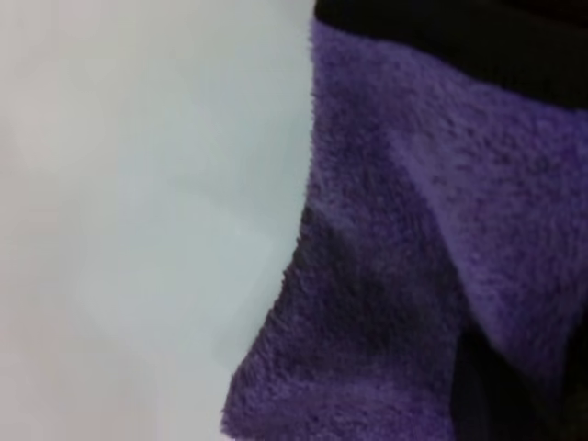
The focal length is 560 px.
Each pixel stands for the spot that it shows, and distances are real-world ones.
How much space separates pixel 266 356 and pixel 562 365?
6.4 cm

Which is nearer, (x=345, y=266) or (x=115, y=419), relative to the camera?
(x=345, y=266)

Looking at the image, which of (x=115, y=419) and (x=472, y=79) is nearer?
(x=472, y=79)

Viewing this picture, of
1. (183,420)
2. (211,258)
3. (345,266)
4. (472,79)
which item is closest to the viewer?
(472,79)

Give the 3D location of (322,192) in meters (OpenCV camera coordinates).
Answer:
(0.007, -0.007, 0.119)

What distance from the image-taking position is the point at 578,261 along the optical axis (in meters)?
0.104

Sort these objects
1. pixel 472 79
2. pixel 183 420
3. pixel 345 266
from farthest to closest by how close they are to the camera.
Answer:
pixel 183 420
pixel 345 266
pixel 472 79

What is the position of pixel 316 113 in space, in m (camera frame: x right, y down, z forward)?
(0.006, -0.023, 0.115)

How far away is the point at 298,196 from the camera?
0.131m

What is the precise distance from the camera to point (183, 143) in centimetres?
13.4

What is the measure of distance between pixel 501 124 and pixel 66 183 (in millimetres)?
107

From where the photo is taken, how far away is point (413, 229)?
116mm

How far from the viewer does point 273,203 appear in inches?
5.24

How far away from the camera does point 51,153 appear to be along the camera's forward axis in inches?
5.72

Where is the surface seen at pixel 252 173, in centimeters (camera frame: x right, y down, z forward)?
(-0.9, -1.2, 13.2)

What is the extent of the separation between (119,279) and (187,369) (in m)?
0.032

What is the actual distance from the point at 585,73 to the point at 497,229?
0.030 meters

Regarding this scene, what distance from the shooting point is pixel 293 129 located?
12.5 cm

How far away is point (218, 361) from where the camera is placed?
0.515 feet

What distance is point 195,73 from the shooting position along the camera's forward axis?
4.98 inches

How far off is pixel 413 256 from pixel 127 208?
0.074m

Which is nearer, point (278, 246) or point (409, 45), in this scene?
point (409, 45)
